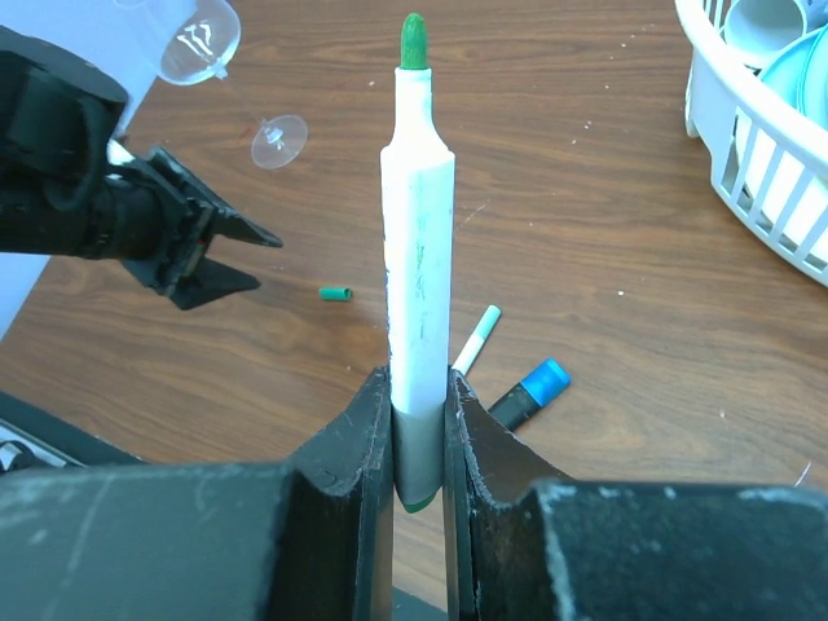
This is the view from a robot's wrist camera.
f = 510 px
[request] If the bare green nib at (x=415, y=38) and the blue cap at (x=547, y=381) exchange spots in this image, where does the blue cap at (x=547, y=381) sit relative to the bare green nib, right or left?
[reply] Left.
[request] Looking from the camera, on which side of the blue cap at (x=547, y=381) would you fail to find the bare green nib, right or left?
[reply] Right.
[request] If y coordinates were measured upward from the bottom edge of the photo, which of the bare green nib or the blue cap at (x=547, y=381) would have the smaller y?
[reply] The blue cap.
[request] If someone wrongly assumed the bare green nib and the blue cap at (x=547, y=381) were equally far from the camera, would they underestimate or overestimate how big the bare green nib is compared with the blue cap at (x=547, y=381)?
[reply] Overestimate.
